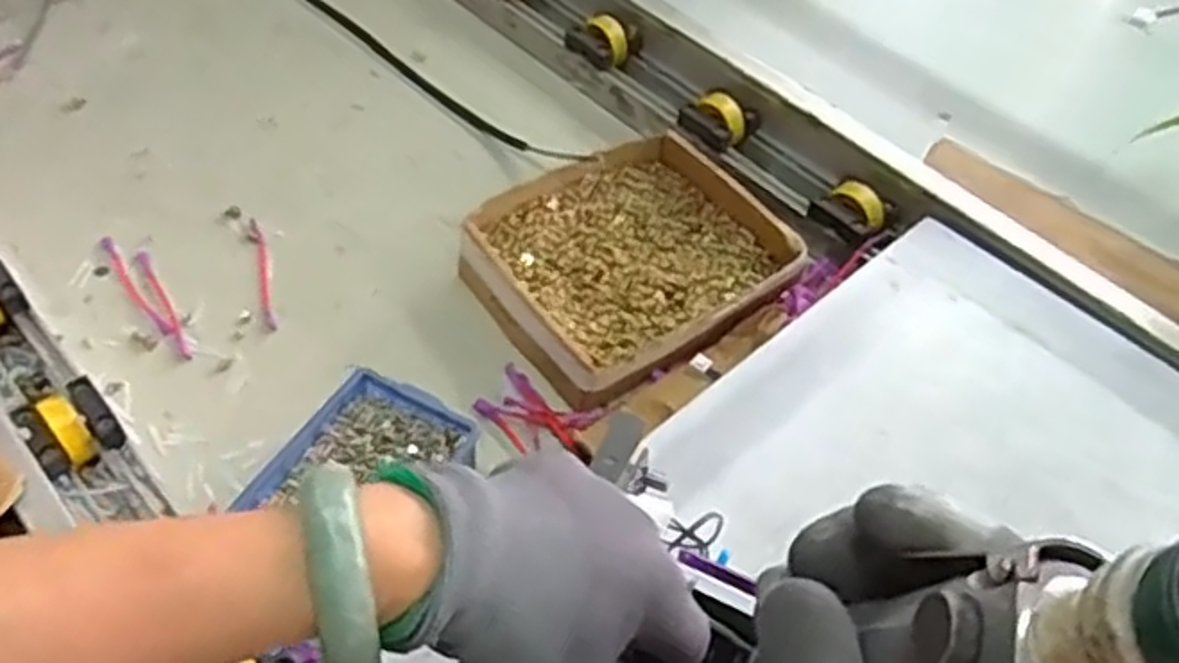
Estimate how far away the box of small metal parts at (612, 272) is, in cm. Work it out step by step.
Opposite edges: (511, 343), (738, 182)
Real span ≈ 21.6 cm
Span in the image = √((738 - 511)² + (343 - 182)²) = 278 px
Focal length ≈ 1030 px
Depth = focal length × real span / span in the image = 1030 × 21.6 / 278 = 80.0 cm
